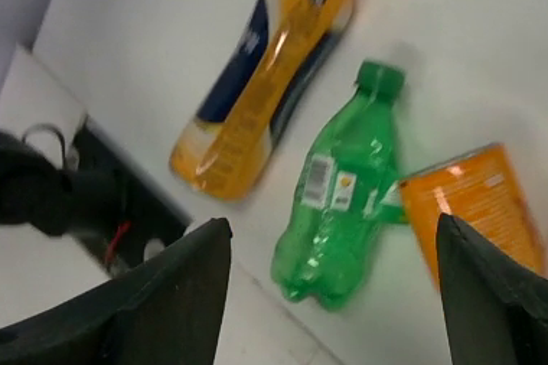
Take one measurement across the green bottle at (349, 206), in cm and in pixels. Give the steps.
Physical span ≈ 15.5 cm
Opposite edges: (318, 299), (396, 69)
Apparent span = √((396 - 318)² + (299 - 69)²) = 243 px
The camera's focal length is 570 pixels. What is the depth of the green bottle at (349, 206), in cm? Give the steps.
Depth = focal length × physical span / apparent span = 570 × 15.5 / 243 = 36.4 cm
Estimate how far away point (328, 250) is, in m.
0.35
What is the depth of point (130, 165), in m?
0.56
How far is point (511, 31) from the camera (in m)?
0.35
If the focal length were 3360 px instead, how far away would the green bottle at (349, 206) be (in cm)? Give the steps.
Depth = focal length × physical span / apparent span = 3360 × 15.5 / 243 = 214.3 cm
